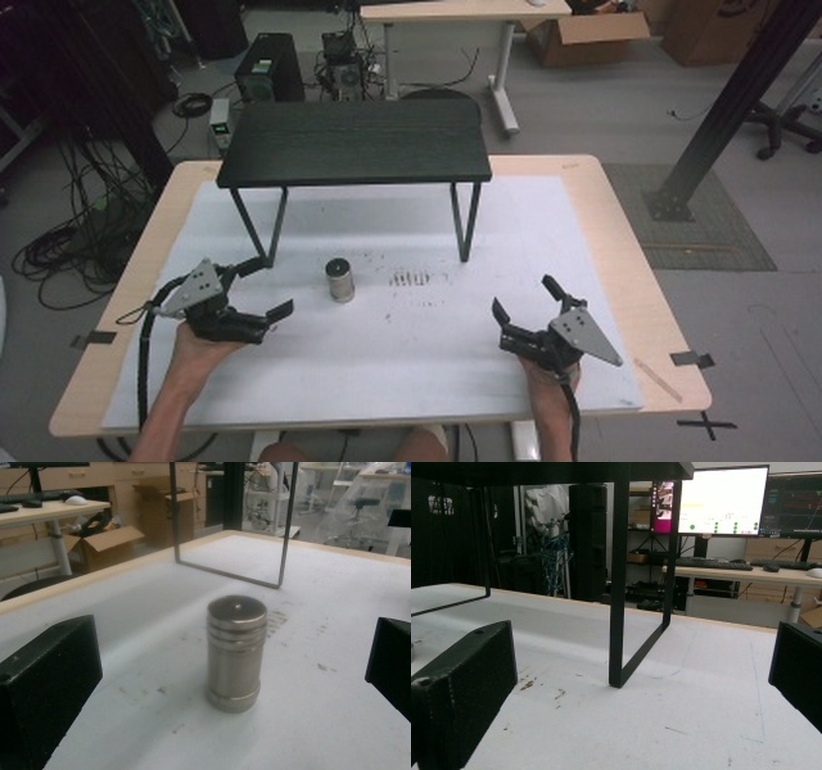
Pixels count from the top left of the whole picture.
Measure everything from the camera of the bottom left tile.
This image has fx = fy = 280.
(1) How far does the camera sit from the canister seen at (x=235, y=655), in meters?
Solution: It's 0.182 m away.
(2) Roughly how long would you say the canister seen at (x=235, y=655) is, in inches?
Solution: About 3.4 in.
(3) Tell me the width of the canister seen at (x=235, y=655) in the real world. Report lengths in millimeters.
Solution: I'd say 36 mm.
